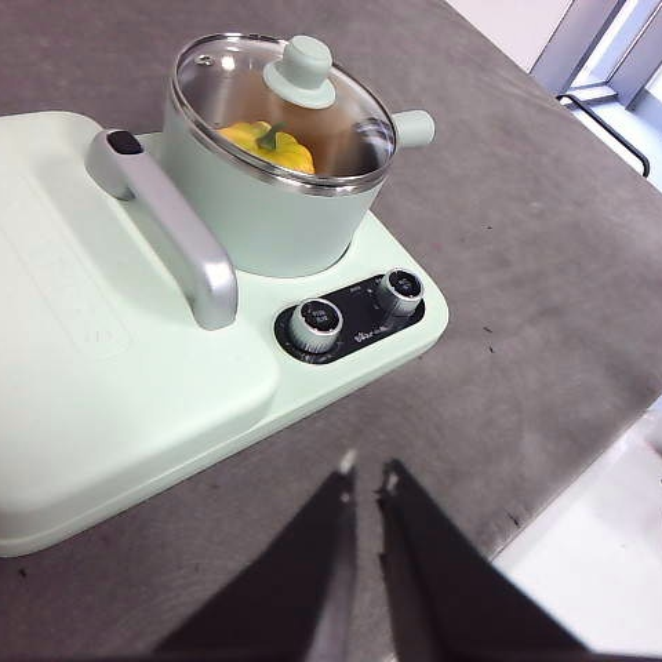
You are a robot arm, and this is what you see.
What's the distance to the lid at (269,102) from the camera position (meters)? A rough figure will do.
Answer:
Its depth is about 0.41 meters.
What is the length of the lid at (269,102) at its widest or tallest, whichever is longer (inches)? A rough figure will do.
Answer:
Looks like 6 inches.
